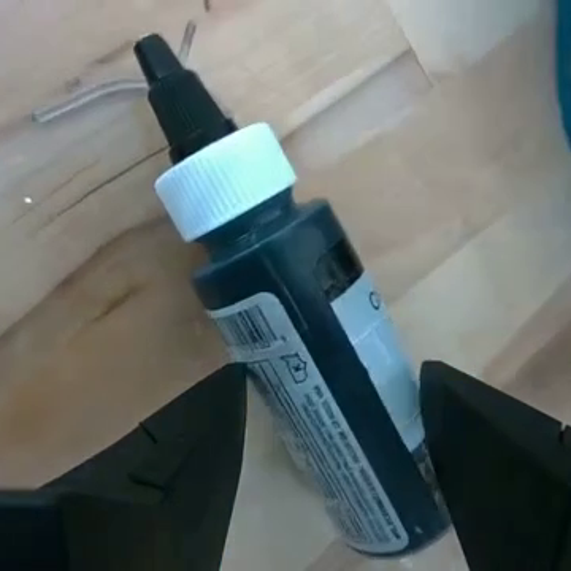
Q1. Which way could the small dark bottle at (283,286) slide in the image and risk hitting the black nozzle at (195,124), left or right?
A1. left

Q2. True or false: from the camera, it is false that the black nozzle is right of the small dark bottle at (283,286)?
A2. true

